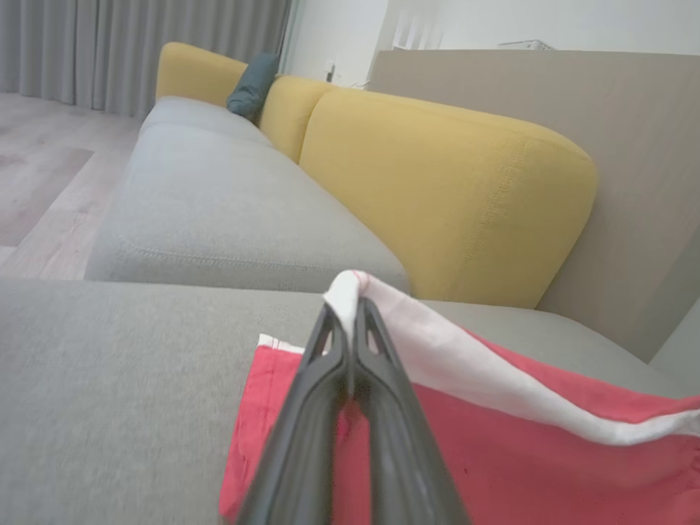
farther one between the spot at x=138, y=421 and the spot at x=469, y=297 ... the spot at x=469, y=297
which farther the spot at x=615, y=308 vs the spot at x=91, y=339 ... the spot at x=615, y=308
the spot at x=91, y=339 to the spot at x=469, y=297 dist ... 0.640 m
